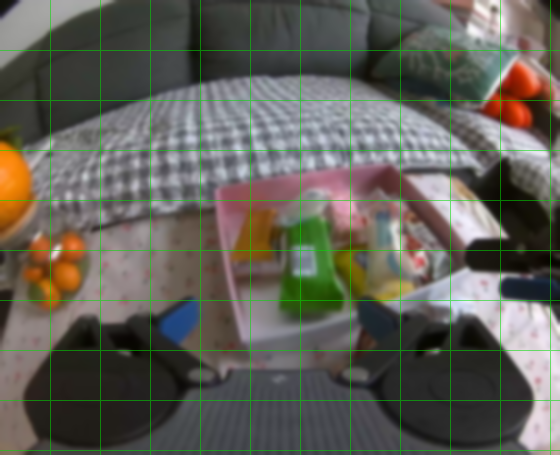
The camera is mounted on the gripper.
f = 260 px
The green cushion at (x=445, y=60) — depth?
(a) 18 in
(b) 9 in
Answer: a
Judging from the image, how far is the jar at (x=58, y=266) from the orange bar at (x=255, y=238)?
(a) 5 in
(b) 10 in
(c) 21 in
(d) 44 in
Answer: b
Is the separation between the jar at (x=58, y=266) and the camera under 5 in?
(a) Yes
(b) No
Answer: b
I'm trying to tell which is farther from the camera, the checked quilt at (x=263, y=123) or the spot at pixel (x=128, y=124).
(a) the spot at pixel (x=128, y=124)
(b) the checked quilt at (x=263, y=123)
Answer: a
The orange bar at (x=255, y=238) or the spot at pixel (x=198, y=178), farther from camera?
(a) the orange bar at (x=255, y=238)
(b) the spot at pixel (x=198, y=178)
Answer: b
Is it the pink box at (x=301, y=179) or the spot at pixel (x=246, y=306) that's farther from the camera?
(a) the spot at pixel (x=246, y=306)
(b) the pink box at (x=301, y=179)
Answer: b
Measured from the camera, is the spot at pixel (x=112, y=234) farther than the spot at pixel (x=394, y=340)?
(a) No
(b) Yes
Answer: b
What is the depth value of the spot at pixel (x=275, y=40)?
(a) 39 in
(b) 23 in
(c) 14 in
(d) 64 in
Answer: b
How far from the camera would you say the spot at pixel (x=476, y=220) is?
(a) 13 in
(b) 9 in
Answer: a
